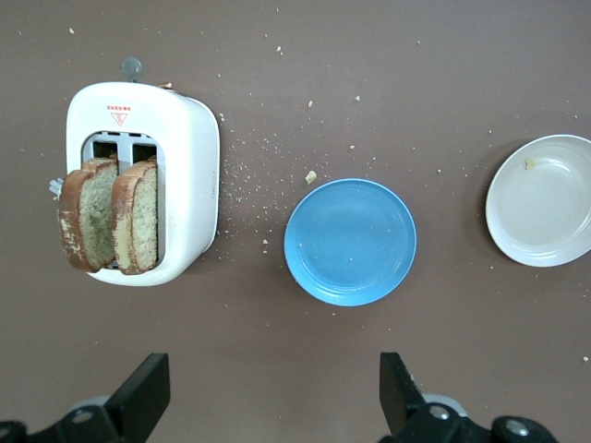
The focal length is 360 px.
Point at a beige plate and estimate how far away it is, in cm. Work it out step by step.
Pixel: (539, 199)
Edge pixels: (537, 138), (537, 267)
Size in the image = 267 - 138 = 129 px
Real size ~ 19.5 cm
Depth = focal length * real size / size in the image = 360 * 19.5 / 129 = 54.4 cm
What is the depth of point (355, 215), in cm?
54.5
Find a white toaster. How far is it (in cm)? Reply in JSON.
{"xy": [188, 156], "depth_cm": 38.6}
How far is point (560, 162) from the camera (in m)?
0.532
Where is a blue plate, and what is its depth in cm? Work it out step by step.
Pixel: (350, 243)
Edge pixels: (283, 242), (416, 242)
Size in the image = 416 - 283 = 133 px
Real size ~ 19.9 cm
Depth = focal length * real size / size in the image = 360 * 19.9 / 133 = 53.9 cm
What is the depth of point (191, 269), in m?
0.568
